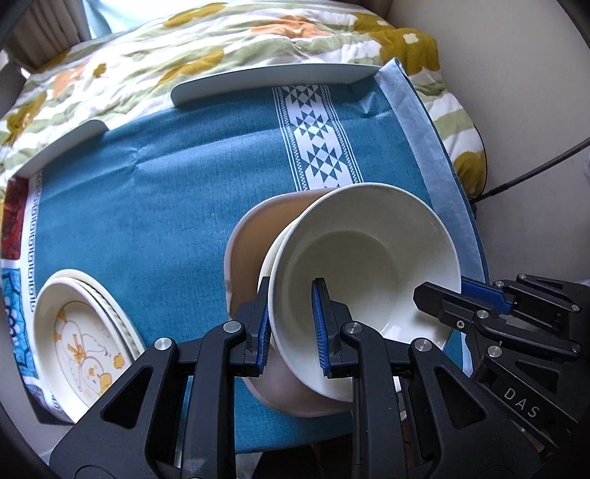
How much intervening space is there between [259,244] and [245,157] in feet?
0.38

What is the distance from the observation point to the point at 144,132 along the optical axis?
8.03 inches

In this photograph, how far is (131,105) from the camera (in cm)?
42.6

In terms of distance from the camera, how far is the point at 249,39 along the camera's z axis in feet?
1.45

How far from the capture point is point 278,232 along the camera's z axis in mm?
140

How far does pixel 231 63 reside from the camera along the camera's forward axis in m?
0.42

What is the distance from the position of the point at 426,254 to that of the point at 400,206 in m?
0.04

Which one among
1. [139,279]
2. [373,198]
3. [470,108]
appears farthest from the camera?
[470,108]

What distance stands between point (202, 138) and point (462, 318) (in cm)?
26.6

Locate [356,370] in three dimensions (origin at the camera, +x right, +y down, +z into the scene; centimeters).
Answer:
(2.1, 4.5, 6.6)

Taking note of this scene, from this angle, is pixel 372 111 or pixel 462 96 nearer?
pixel 372 111

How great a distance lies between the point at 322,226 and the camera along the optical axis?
0.13 meters

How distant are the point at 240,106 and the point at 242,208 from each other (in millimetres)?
124

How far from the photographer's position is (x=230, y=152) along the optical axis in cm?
21.2

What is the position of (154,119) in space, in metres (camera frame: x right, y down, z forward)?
(-0.167, -0.139, 0.205)

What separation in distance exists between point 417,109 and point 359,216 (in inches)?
6.48

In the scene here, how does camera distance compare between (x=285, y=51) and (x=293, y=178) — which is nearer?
(x=293, y=178)

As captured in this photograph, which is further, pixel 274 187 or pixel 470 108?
pixel 470 108

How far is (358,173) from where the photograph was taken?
221 millimetres

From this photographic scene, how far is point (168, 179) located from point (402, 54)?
2.345 feet

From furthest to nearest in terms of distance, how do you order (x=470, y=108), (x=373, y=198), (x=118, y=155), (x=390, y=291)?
(x=470, y=108)
(x=118, y=155)
(x=390, y=291)
(x=373, y=198)

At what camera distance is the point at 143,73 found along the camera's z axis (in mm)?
438

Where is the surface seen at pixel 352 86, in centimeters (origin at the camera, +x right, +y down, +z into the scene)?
(7.5, -19.8, 24.4)
